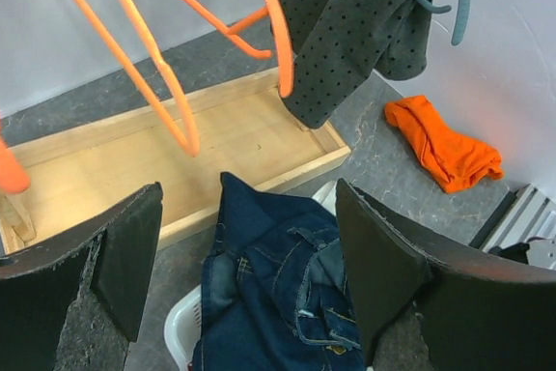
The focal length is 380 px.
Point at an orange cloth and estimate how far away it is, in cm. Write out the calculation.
Position in the image: (454, 156)
Edges: (408, 97), (479, 180)
Size in the image = √((479 - 408)² + (180 - 97)²) = 109 px
Real size ≈ 22.6 cm
Depth = focal length × real size / size in the image = 380 × 22.6 / 109 = 78.8 cm
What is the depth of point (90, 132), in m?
0.637
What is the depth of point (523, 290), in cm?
4.7
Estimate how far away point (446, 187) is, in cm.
75.6
